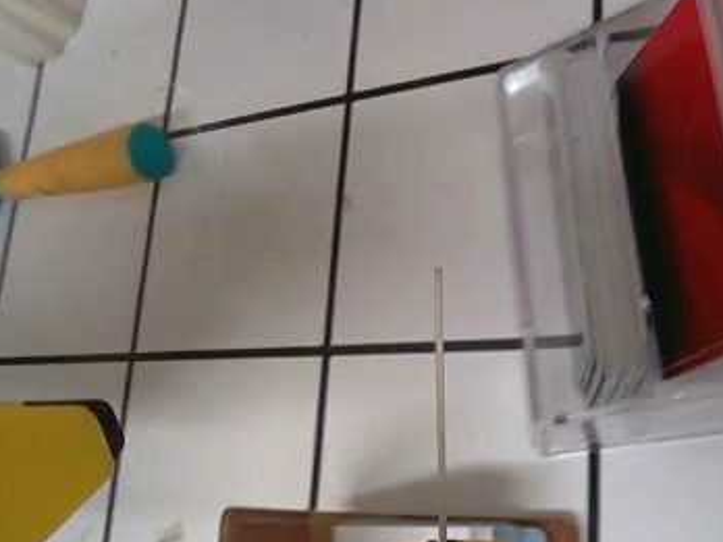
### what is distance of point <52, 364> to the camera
37.9 centimetres

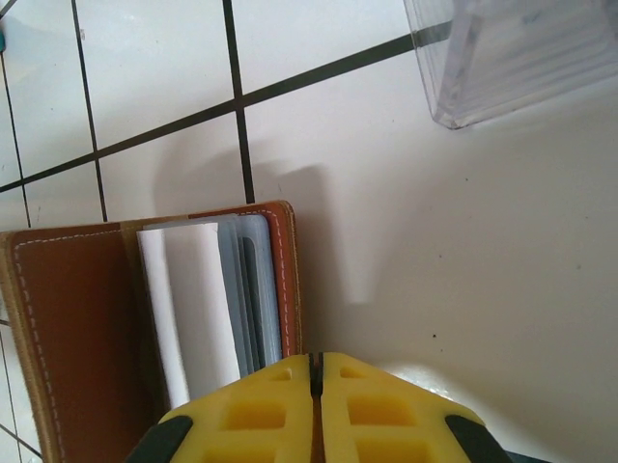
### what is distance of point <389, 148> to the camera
9.6 centimetres

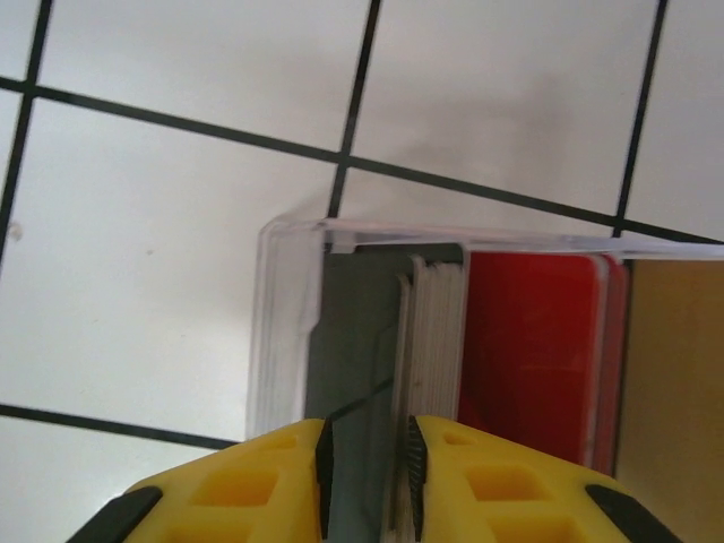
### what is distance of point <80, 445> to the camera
14.2 centimetres

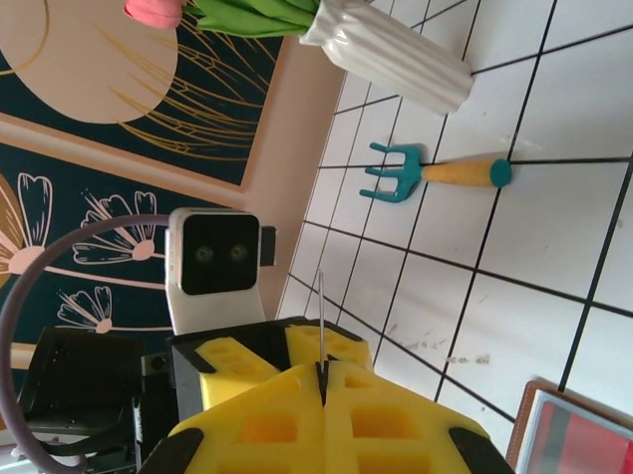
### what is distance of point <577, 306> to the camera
27.0 centimetres

